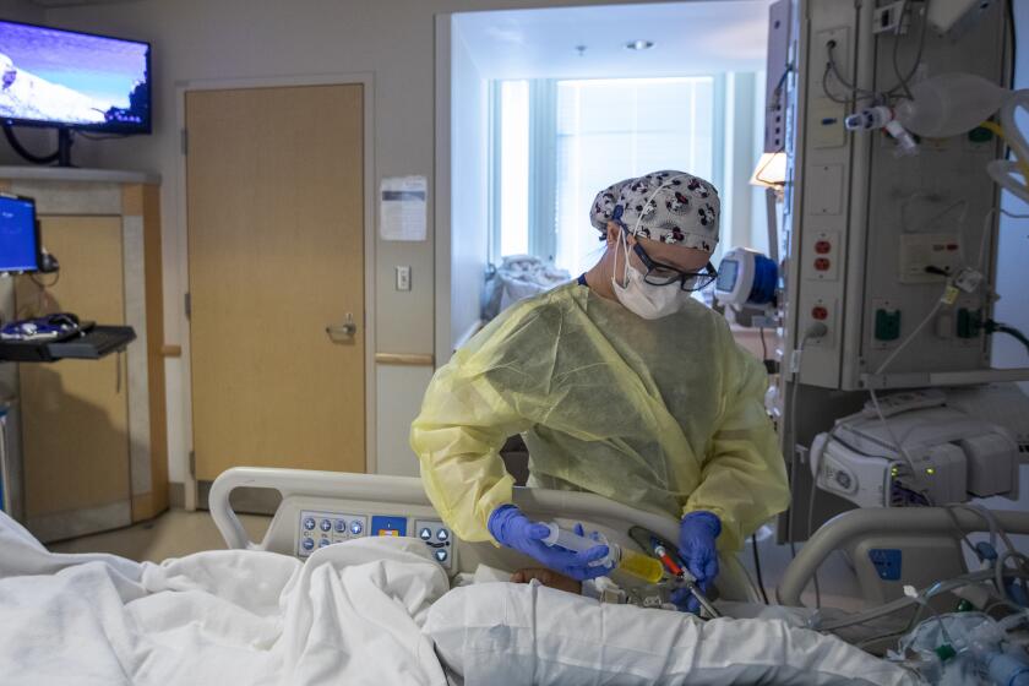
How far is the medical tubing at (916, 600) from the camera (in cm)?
116.0
